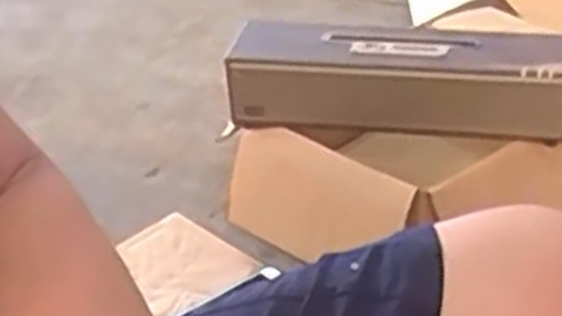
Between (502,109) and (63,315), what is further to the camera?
(502,109)

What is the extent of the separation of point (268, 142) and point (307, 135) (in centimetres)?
5.3

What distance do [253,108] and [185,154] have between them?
0.860 ft

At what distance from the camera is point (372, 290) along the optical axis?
521 mm

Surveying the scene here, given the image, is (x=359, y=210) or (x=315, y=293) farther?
(x=359, y=210)

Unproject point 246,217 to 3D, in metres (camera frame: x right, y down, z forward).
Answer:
(-0.040, 0.072, 1.174)

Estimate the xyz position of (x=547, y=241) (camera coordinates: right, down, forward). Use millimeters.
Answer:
(155, 49, 556)

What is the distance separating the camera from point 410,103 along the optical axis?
1077 mm

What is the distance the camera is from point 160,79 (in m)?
1.612

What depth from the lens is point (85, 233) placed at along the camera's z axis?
1.432ft

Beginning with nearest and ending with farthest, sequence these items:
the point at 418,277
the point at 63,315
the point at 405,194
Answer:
the point at 63,315
the point at 418,277
the point at 405,194

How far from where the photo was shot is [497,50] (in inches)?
42.42

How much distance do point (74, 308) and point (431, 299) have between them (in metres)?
0.201

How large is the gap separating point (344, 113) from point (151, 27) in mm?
798

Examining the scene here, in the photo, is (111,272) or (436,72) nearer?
(111,272)

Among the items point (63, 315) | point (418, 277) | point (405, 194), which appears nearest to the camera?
point (63, 315)

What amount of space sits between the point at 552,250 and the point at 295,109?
1.988 ft

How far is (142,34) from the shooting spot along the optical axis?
1.802m

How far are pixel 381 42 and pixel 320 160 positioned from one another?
0.500 feet

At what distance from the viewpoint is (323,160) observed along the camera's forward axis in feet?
3.627

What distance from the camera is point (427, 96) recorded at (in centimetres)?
107.2

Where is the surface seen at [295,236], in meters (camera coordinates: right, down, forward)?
(0.018, 0.090, 1.127)

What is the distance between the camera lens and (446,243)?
1.810 feet
